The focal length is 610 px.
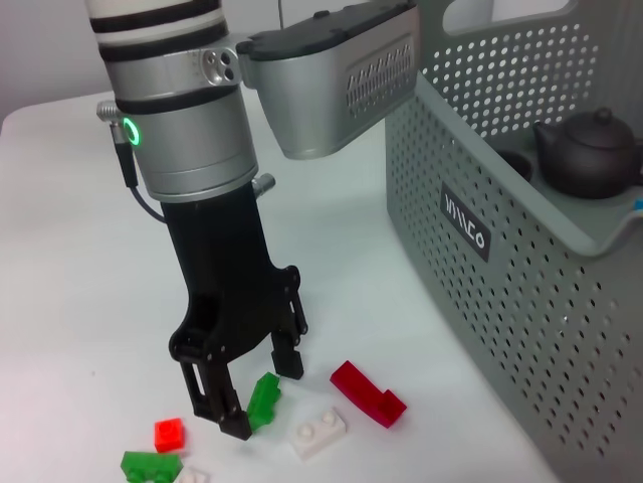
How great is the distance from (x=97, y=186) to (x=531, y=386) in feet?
1.390

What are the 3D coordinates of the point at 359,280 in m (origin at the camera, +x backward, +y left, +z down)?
(-0.461, -0.024, 0.026)

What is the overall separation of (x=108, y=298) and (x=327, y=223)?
182 millimetres

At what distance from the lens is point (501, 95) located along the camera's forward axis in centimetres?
51.4

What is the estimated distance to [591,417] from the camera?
0.932 feet

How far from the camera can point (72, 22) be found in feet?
2.221

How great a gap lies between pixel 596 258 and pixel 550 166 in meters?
0.285

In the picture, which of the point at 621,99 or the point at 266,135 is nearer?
the point at 621,99

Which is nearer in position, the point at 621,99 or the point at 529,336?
the point at 529,336

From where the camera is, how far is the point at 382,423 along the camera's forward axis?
1.203ft

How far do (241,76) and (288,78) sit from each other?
0.091 feet

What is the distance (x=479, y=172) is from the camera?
31.4cm

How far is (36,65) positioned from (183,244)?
0.516 meters

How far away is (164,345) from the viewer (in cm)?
42.5

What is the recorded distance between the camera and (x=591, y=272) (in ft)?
0.823

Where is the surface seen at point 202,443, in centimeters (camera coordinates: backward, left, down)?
(-36.7, 7.5, 11.8)

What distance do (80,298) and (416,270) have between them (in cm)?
25.5

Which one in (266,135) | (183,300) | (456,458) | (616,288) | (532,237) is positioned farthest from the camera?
(266,135)

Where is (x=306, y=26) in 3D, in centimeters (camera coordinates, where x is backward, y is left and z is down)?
(-26.6, 0.9, -9.5)

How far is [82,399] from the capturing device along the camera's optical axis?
0.395 meters

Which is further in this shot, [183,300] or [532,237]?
[183,300]

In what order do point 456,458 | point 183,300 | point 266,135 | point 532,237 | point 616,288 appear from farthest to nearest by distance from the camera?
1. point 266,135
2. point 183,300
3. point 456,458
4. point 532,237
5. point 616,288

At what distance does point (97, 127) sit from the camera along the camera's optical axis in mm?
649
